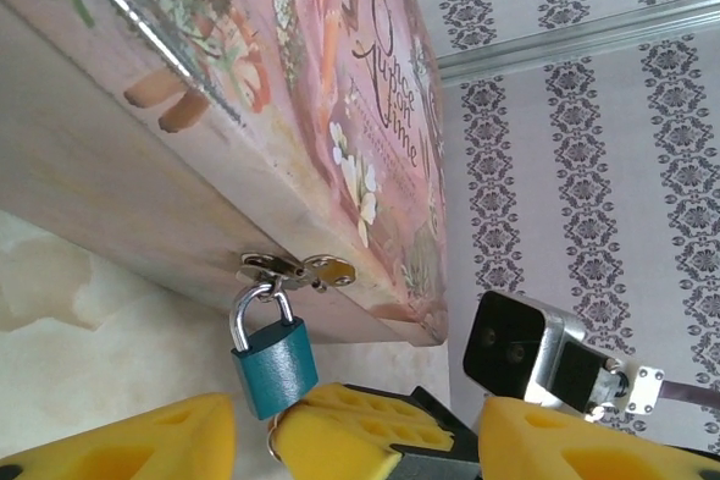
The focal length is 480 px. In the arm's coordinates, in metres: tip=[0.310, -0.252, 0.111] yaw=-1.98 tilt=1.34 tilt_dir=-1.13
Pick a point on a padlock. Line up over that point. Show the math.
Padlock: pixel (272, 359)
Going straight down, the gripper lands at: (10, 417)
Error right in the image ≈ 0.036 m
Error up in the image ≈ 0.017 m
Image right, in the arm's axes = (cos(yaw), sin(yaw)) = (cos(-1.98), sin(-1.98)) = (-0.398, -0.917)
Image up, in the arm's axes = (-sin(yaw), cos(yaw)) = (0.917, -0.398)
Move = error right * image right + error up * image up = 0.036 * (-0.398, -0.917) + 0.017 * (0.917, -0.398) = (0.001, -0.040) m
New position = tip + move = (0.310, -0.252) + (0.001, -0.040) = (0.311, -0.292) m
Distance to move = sqrt(0.001^2 + (-0.040)^2) = 0.040 m
Lined up before the move (within 0.02 m)? 0.040 >= 0.02, so no
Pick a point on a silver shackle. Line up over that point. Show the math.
Silver shackle: pixel (265, 288)
Going straight down, the gripper lands at: (10, 417)
Error right in the image ≈ 0.028 m
Error up in the image ≈ 0.037 m
Image right, in the arm's axes = (cos(yaw), sin(yaw)) = (cos(-1.98), sin(-1.98)) = (-0.398, -0.917)
Image up, in the arm's axes = (-sin(yaw), cos(yaw)) = (0.917, -0.398)
Move = error right * image right + error up * image up = 0.028 * (-0.398, -0.917) + 0.037 * (0.917, -0.398) = (0.023, -0.040) m
New position = tip + move = (0.310, -0.252) + (0.023, -0.040) = (0.333, -0.292) m
Distance to move = sqrt(0.023^2 + (-0.040)^2) = 0.046 m
Lined up before the move (within 0.02 m)? 0.046 >= 0.02, so no
